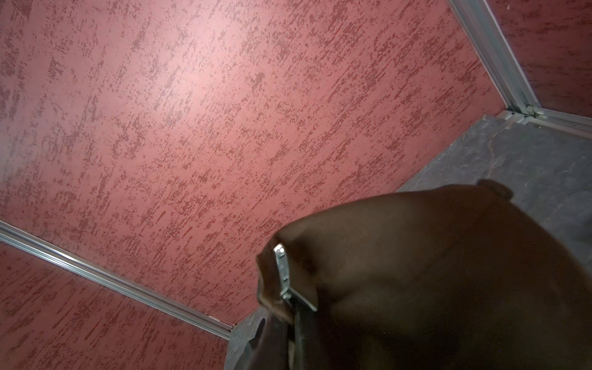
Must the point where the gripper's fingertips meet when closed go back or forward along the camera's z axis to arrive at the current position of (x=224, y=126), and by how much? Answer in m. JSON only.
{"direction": "forward", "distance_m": 0.406}

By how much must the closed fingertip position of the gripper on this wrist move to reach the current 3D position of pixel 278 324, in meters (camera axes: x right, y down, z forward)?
(-0.005, -0.004, -0.023)

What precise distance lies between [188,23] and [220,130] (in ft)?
0.664

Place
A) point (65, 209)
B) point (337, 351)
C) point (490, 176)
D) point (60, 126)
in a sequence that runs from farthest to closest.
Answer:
1. point (65, 209)
2. point (60, 126)
3. point (490, 176)
4. point (337, 351)

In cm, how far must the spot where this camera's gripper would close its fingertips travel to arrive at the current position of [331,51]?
46.4

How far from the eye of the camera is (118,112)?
0.482m

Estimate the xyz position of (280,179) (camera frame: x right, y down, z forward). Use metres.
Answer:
(-0.033, -0.003, 0.571)

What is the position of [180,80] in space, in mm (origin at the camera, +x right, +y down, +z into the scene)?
(-244, -205, 452)

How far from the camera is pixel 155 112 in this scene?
0.483 meters

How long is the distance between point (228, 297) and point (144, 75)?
746 millimetres

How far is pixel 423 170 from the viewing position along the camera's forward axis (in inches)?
21.87

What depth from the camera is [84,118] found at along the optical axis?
489mm

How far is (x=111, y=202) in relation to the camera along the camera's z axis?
60.3 cm

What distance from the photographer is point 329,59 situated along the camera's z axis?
44.3cm

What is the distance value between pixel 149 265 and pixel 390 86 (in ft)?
2.980

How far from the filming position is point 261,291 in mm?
84

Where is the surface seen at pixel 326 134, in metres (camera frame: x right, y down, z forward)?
(0.085, -0.108, 0.514)

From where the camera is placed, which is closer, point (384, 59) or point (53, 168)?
point (384, 59)

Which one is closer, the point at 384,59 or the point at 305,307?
the point at 305,307

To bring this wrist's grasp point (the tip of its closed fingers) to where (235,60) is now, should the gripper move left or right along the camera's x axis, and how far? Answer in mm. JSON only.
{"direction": "left", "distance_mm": 120}

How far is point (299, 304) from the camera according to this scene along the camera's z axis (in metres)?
0.081

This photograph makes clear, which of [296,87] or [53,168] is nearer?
[296,87]

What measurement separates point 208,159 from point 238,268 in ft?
1.319

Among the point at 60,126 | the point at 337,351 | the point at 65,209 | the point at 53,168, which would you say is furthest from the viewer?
the point at 65,209

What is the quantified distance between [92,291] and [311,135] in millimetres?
880

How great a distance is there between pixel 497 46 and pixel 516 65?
0.197 ft

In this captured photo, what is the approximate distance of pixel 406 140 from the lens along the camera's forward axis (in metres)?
0.526
